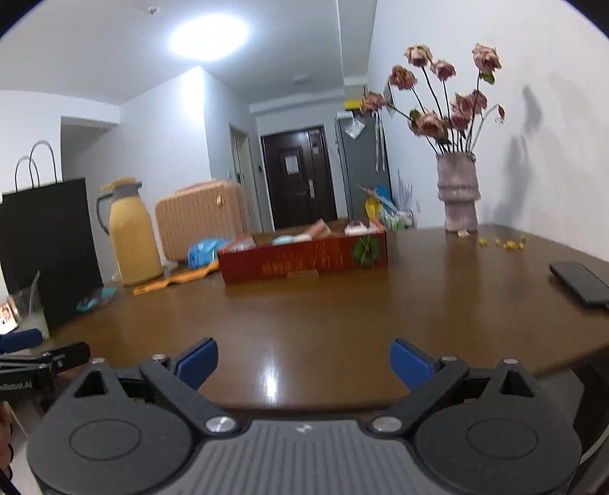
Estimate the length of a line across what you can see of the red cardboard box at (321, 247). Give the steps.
Physical size ≈ 32.6 cm
Endpoints: (218, 259), (386, 241)
Size in the image = √((386 − 218)² + (259 − 241)²) = 169 px
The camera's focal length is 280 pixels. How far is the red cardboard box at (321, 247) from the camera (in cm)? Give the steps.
Distance from the camera = focal length × physical size / size in the image = 280 × 32.6 / 169 = 54.0 cm
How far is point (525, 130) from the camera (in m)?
0.524
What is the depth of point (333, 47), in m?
2.550
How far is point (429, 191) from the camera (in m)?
1.656
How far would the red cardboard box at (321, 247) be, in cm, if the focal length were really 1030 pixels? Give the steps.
Distance from the camera = focal length × physical size / size in the image = 1030 × 32.6 / 169 = 198.7 cm
